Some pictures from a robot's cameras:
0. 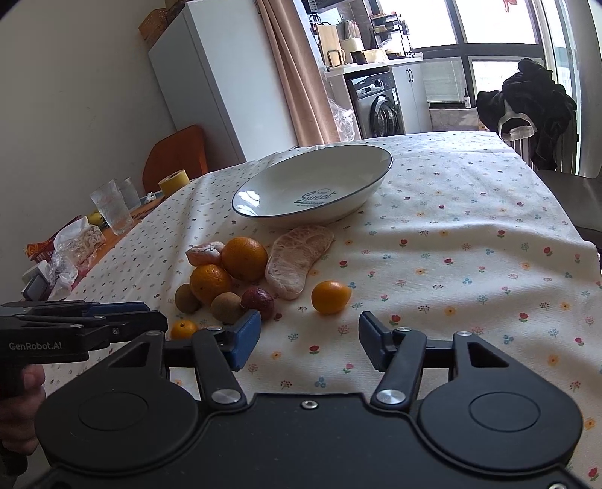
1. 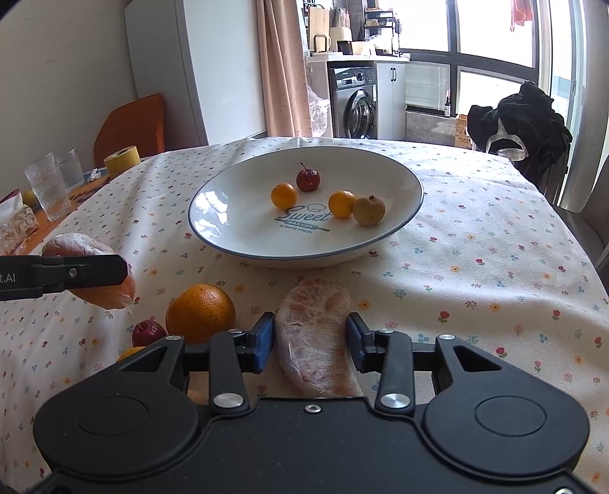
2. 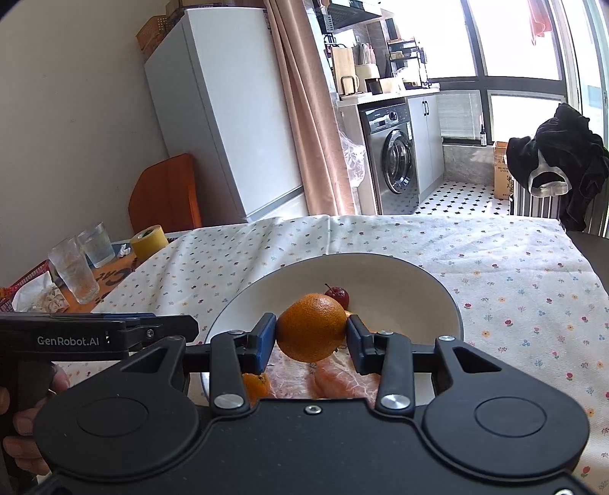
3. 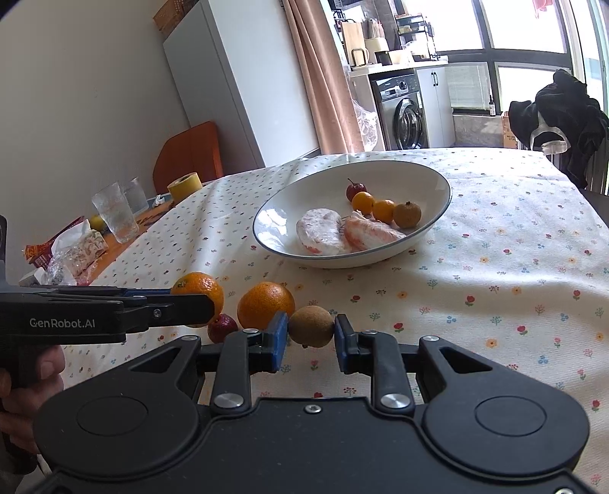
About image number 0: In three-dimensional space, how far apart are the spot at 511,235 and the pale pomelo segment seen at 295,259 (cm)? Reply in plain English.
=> About 18.6 cm.
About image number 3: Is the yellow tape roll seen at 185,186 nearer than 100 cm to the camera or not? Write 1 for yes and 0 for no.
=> 1
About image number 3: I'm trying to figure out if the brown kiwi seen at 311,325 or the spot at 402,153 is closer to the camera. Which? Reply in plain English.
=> The nearer one is the brown kiwi seen at 311,325.
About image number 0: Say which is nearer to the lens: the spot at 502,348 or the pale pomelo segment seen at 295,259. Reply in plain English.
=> The spot at 502,348 is nearer the lens.
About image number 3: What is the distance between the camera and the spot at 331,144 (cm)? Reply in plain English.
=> Around 124.8 cm.
